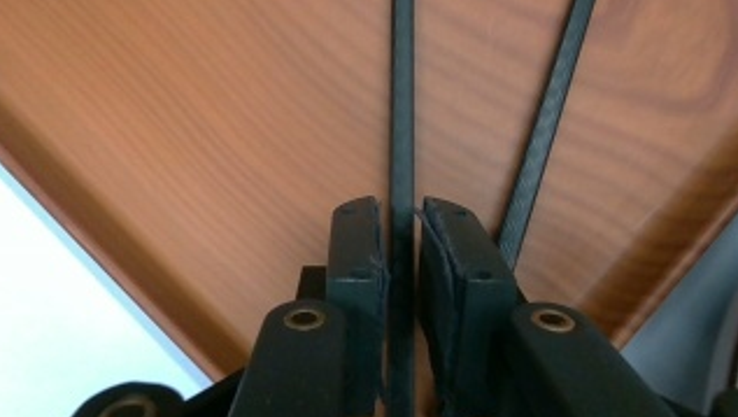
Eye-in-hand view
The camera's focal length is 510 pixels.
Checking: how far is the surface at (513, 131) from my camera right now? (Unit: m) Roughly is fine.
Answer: Approx. 0.12 m
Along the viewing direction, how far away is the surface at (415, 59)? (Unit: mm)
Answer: Approx. 123 mm
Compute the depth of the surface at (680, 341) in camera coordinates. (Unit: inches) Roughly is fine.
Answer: Approx. 5 in
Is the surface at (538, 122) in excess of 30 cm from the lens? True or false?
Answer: False
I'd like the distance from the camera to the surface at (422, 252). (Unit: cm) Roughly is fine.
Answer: Approx. 9 cm
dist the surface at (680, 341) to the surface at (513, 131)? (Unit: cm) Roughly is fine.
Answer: Approx. 6 cm
